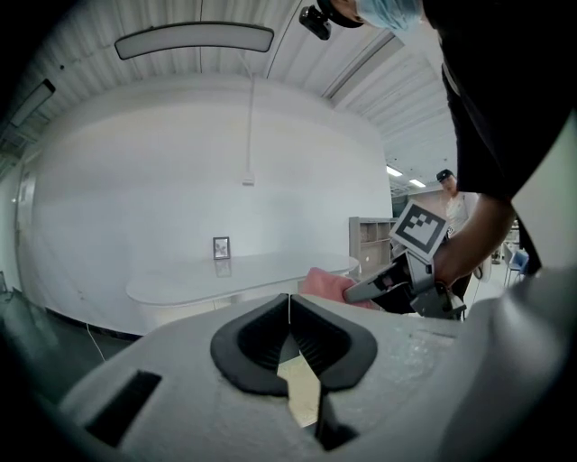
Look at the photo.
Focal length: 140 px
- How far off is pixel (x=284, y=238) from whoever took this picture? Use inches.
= 43.1
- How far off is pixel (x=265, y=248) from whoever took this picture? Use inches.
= 40.8
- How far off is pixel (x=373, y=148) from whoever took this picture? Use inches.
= 63.8
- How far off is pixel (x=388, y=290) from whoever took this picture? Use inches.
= 6.6
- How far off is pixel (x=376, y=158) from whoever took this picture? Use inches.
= 64.1
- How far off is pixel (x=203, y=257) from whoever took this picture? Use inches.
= 34.0
